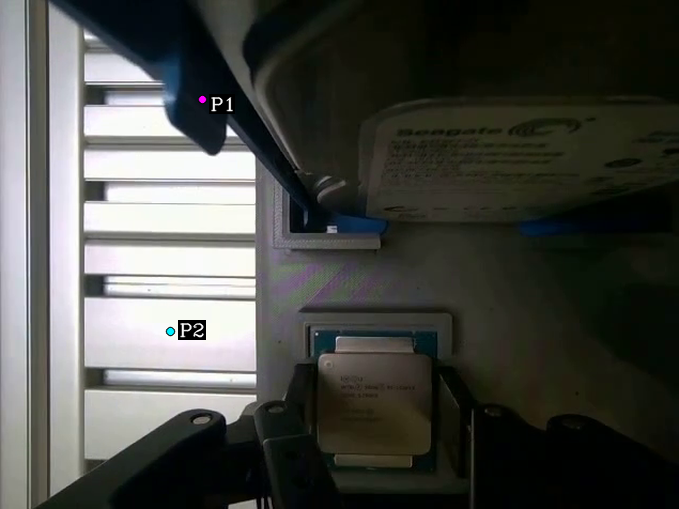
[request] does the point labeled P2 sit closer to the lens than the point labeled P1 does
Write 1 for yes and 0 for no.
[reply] 0
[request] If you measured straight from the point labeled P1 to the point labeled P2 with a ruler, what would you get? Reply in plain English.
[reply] The vector from the point labeled P1 to the point labeled P2 has a length of 6.1 in.
